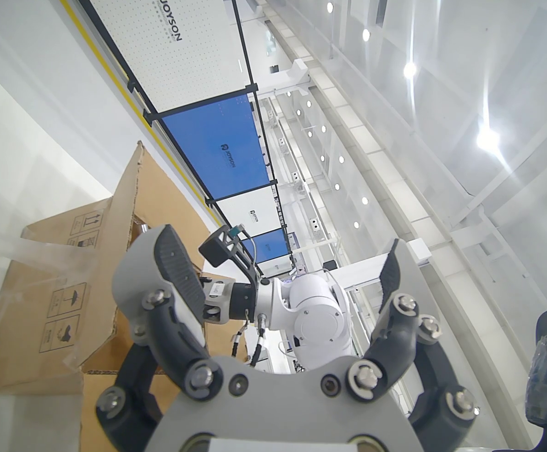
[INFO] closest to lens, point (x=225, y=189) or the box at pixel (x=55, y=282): The box at pixel (x=55, y=282)
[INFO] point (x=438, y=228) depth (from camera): 4.47 meters
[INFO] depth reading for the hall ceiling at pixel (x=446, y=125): 3.63 meters
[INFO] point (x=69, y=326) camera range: 0.23 meters
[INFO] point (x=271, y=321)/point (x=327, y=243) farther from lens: Point (x=327, y=243)
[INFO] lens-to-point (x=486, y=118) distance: 2.93 meters
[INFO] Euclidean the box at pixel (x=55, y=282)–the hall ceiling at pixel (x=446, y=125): 5.08 meters
